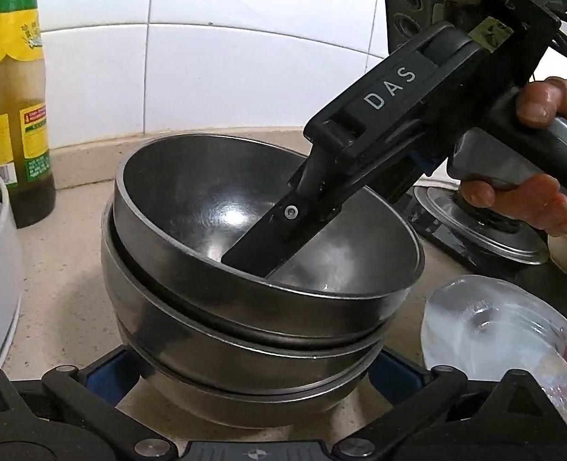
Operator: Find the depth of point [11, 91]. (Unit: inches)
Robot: 7.1 in
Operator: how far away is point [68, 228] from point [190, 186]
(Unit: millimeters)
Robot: 172 mm
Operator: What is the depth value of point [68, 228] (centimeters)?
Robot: 24.6 cm
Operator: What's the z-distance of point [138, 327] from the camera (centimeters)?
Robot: 8.6 cm
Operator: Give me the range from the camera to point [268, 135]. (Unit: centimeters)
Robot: 42.9 cm
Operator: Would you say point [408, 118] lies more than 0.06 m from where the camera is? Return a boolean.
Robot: True
